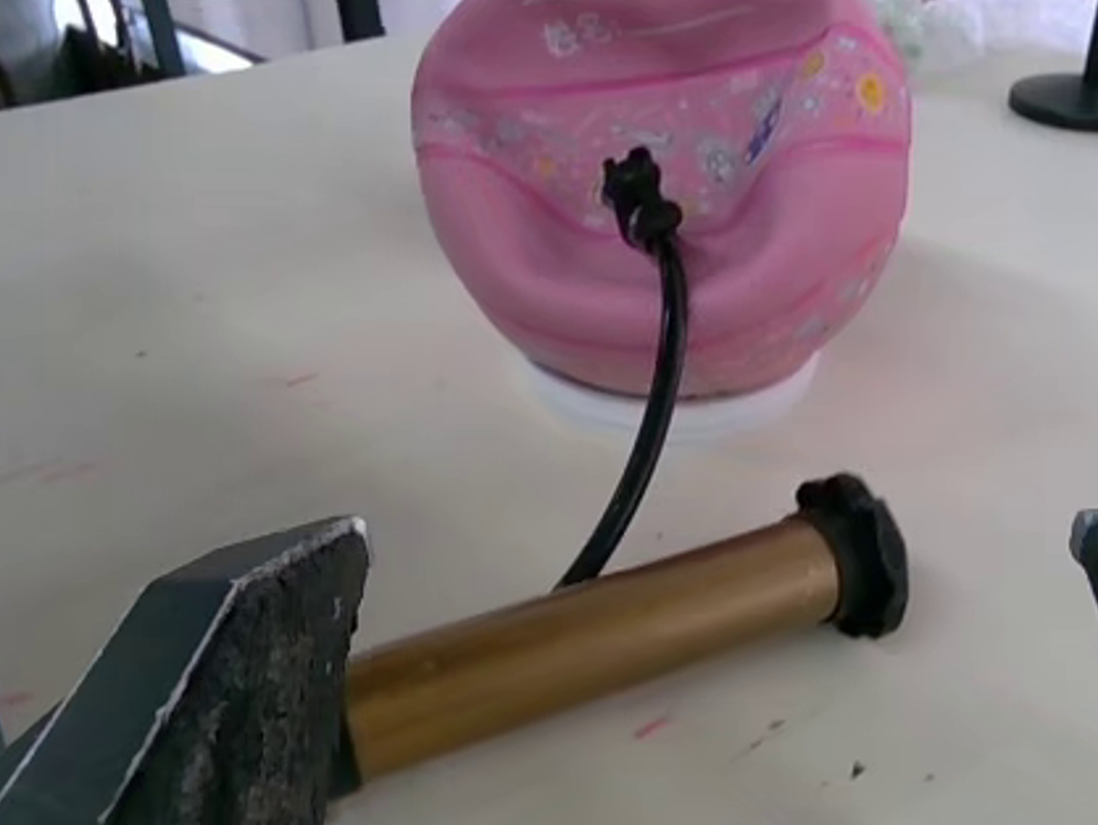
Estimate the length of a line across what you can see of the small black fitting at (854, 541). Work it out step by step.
True span ~ 4.4 cm
Edges: (833, 476), (885, 634)
Apparent span = sqrt((885 - 833)**2 + (634 - 476)**2) = 166 px
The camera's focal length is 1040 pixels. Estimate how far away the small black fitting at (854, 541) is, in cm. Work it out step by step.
Depth = focal length * true span / apparent span = 1040 * 4.4 / 166 = 27.6 cm
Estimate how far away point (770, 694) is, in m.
0.266
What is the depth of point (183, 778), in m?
0.064
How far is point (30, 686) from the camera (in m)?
0.273
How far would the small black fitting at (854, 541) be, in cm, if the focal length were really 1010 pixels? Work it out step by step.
Depth = focal length * true span / apparent span = 1010 * 4.4 / 166 = 26.8 cm
